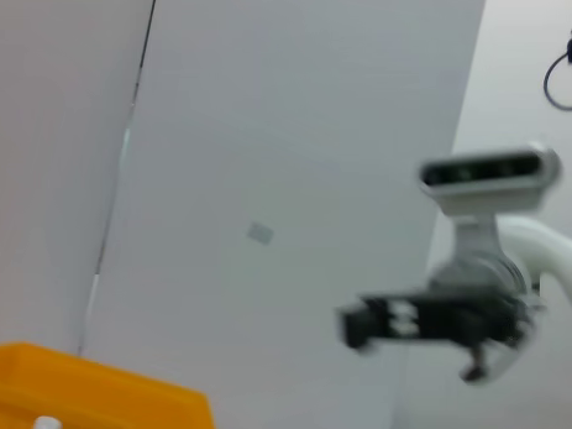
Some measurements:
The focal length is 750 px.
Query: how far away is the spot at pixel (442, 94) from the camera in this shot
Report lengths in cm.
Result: approximately 92.4 cm
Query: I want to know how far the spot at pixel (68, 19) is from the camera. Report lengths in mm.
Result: approximately 792 mm
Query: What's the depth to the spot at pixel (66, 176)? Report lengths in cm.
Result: approximately 84.6 cm
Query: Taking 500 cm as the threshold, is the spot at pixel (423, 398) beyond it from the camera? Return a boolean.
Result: false
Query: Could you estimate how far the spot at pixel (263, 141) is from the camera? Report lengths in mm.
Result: approximately 949 mm
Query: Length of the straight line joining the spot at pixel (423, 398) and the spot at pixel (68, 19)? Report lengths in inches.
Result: approximately 97.3 in
